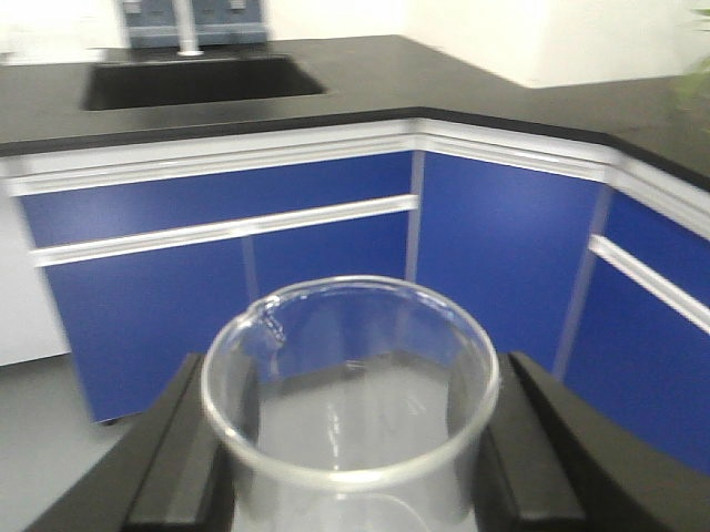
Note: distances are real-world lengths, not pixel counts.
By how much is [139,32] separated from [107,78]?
0.629 feet

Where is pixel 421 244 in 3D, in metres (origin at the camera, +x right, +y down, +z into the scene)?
(0.154, -0.006, 1.269)

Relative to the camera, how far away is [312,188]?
1.131 metres

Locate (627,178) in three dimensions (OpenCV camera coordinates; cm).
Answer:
(49.2, -12.3, 99.9)

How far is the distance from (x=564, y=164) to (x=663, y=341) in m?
0.367

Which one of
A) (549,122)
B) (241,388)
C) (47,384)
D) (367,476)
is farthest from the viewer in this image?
(47,384)

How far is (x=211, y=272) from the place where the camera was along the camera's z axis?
113.9cm

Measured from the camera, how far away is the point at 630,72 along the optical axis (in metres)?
1.313

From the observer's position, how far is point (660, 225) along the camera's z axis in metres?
0.950

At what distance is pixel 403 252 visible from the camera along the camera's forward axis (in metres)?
1.288

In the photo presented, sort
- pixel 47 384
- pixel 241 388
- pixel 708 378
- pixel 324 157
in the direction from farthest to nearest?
pixel 47 384 > pixel 324 157 > pixel 708 378 > pixel 241 388

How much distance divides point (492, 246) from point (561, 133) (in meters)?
0.283

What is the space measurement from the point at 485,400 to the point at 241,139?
0.993m

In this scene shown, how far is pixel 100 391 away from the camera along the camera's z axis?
1182 mm

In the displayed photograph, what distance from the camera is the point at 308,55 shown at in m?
1.494

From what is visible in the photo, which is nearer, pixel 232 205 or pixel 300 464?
pixel 300 464

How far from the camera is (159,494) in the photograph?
0.075 metres

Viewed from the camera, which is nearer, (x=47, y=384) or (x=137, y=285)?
(x=137, y=285)

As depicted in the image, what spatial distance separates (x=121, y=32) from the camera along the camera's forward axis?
1.451m

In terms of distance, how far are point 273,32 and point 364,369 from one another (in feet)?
5.508

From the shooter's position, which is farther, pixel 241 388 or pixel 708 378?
pixel 708 378

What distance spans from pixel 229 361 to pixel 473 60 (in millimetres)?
1433

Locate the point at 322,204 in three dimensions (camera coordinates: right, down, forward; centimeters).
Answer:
(-6.8, -9.0, 115.7)
